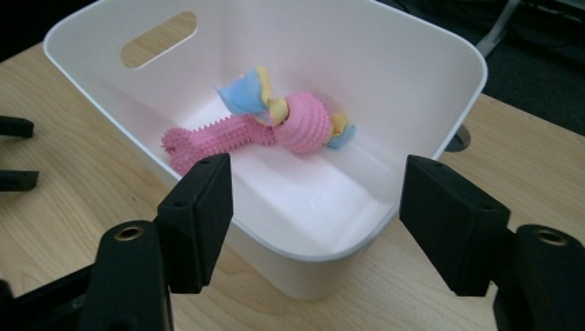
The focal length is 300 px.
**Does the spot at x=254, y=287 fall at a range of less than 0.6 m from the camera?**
yep

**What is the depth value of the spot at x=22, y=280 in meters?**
0.262 m

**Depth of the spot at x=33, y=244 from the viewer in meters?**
0.279 m

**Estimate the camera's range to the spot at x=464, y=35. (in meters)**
1.471 m

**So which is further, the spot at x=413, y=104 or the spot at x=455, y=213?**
the spot at x=413, y=104

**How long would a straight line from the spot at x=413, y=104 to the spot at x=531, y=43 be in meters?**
1.680 m

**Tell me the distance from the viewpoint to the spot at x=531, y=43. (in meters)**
1.429 m

